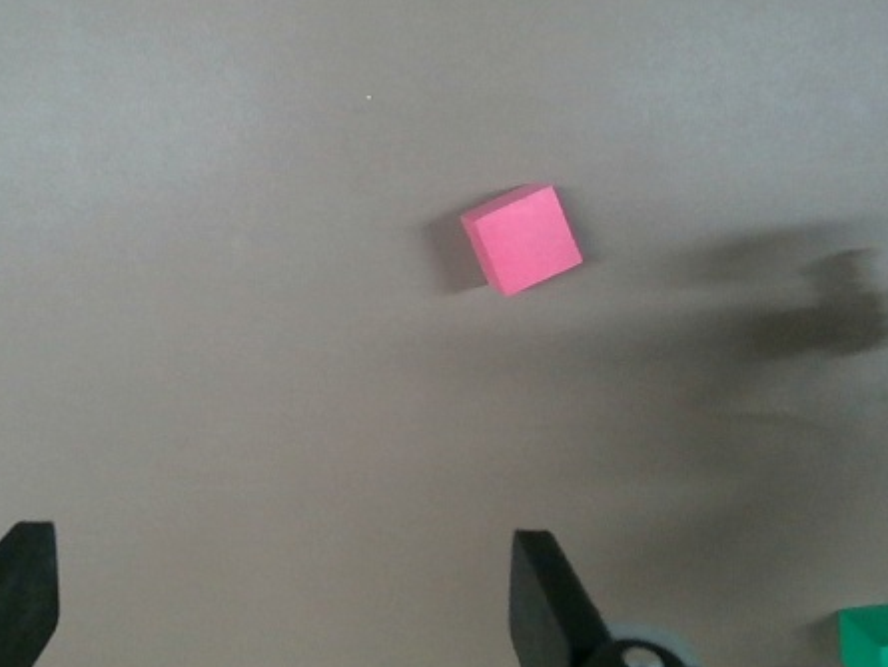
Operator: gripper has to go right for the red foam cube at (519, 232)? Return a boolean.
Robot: True
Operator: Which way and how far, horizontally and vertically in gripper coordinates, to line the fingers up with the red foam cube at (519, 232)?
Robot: Right by 139 mm, up by 62 mm
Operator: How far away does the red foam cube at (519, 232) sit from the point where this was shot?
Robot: Approx. 538 mm
